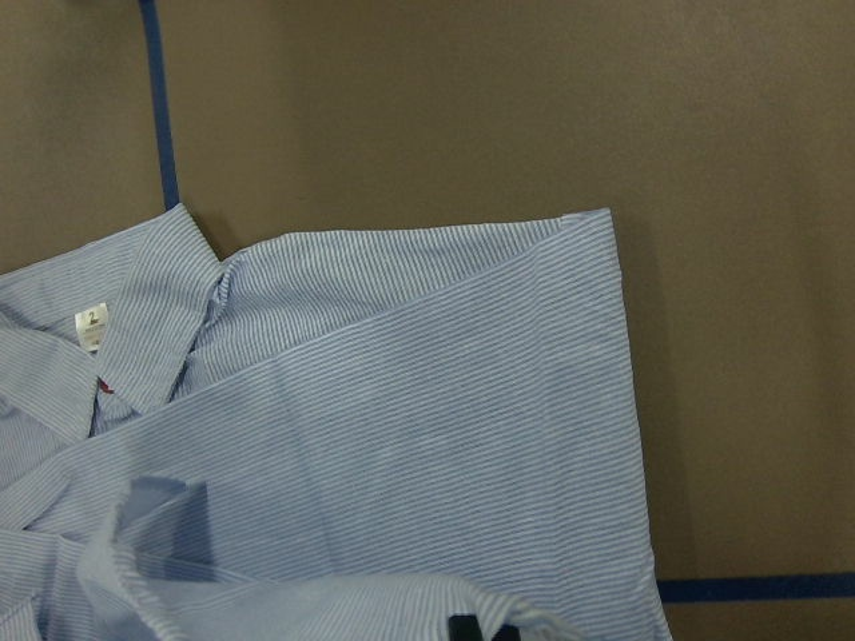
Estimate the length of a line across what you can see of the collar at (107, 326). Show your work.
Real size ≈ 10.7 cm
Endpoints: (77, 250), (142, 412)
Size in the image = √((142 - 77)² + (412 - 250)²) = 175 px
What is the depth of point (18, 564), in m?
0.370
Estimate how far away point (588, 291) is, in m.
0.275
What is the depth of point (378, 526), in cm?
29.7
